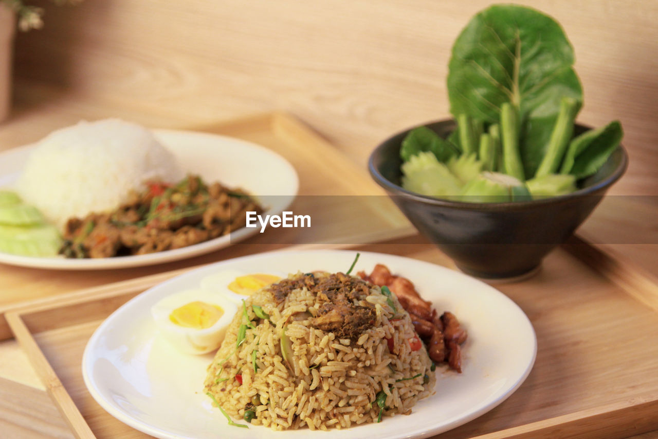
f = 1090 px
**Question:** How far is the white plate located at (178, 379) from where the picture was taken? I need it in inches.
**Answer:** 24.9 inches

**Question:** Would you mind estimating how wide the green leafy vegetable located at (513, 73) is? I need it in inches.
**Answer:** 3.6 inches

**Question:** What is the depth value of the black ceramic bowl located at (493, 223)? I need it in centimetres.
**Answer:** 66.8 centimetres

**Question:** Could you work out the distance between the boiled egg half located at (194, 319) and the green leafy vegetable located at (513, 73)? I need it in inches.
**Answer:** 11.2 inches

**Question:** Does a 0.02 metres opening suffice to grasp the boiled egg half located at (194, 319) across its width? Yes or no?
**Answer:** no

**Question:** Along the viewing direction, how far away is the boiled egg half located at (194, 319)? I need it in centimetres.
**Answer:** 65.8 centimetres

